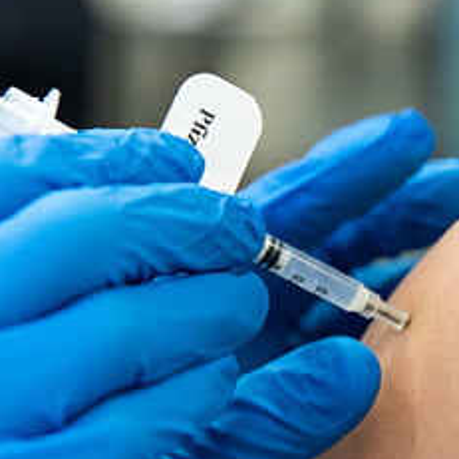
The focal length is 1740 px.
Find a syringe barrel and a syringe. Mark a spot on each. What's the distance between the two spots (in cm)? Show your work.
Syringe barrel: at (314, 277), depth ≈ 38.7 cm
Syringe: at (44, 124), depth ≈ 38.5 cm
Difference across the image ≈ 6.8 cm
Depth difference = 38.7 - 38.5 = 0.2 cm
Distance = sqrt(difference across the image^2 + depth difference^2) = sqrt(6.8^2 + 0.2^2) = 6.8 cm
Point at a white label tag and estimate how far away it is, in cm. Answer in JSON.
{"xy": [217, 128], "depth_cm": 38.0}
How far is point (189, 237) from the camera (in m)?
0.363
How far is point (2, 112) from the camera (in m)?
0.381
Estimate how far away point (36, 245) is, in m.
0.353
